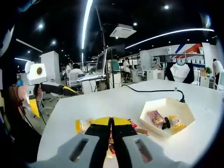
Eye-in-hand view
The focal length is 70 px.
Pixel [118, 73] and pixel [56, 123]: which one is nearer to the camera? Answer in JSON.
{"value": "pixel [56, 123]"}
How far is the tray @ [168, 111] from me, looking through this camera, in millimetres? Answer in JSON.
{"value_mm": 210}
Depth to pixel [132, 119], please. Report lengths in millimetres. Answer in JSON.
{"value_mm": 223}
